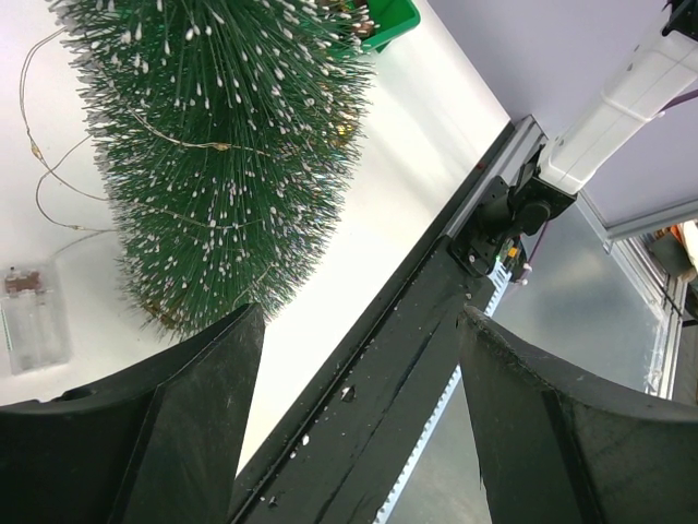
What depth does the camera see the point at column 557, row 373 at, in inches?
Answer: 3.4
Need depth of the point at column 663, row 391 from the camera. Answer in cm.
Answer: 81.3
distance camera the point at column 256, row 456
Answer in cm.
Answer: 38.6
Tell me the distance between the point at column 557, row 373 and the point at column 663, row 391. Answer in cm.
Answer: 94.3
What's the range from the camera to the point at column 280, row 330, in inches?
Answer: 16.9
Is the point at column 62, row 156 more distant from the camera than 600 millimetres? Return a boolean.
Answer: false
